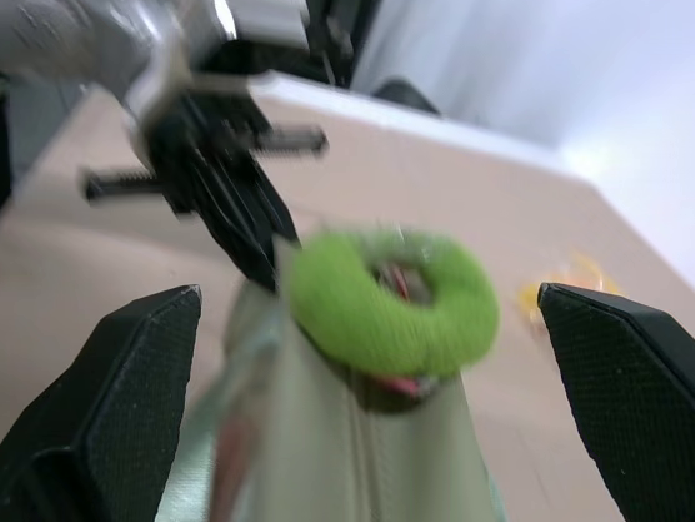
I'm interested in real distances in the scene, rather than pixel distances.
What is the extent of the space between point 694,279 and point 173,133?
0.677 metres

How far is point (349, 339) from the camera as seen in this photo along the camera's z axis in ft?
0.419

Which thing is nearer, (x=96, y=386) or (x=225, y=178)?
(x=96, y=386)

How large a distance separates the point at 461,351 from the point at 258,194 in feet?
0.392

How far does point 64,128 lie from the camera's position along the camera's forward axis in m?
0.451

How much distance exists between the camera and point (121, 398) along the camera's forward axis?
6.4 centimetres

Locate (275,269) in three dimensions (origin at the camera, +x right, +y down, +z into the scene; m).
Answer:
(-0.028, 0.003, 0.193)

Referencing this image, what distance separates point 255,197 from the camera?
0.212 meters

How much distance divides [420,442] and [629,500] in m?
0.060

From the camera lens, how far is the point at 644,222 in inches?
28.38

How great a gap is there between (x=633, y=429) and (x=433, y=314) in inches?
2.38

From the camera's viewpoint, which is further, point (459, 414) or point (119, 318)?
point (459, 414)

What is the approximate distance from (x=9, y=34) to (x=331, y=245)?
221mm

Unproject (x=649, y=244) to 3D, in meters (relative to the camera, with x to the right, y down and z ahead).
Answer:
(0.425, -0.023, 0.712)

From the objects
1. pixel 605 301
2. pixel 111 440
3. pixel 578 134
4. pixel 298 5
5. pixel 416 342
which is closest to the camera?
pixel 111 440

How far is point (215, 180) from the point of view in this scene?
20.7 centimetres

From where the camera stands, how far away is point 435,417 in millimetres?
134

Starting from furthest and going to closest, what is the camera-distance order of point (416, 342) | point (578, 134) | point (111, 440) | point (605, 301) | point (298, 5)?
point (578, 134) > point (298, 5) > point (416, 342) > point (605, 301) > point (111, 440)

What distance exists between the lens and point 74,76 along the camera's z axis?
0.253 metres

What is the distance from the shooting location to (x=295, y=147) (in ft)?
0.809

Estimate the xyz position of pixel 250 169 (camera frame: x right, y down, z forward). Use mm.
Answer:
(-43, -41, 218)

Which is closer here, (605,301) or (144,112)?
(605,301)

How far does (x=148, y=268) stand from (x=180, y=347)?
0.282 m
